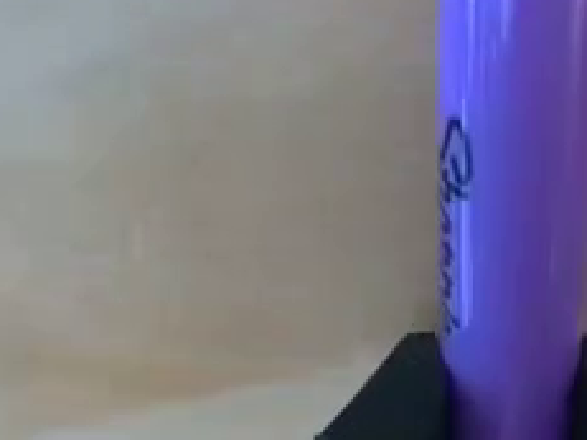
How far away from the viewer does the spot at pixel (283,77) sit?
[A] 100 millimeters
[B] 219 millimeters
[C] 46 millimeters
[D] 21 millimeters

A

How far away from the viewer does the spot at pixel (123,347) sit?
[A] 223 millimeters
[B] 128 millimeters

B

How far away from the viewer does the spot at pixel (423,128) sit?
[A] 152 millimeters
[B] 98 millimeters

B

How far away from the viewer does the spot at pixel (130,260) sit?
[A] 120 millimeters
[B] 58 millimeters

A

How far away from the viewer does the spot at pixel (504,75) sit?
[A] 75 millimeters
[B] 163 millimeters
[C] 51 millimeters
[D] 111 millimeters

A

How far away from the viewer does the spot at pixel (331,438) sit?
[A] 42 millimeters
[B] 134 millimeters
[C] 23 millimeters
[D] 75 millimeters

D

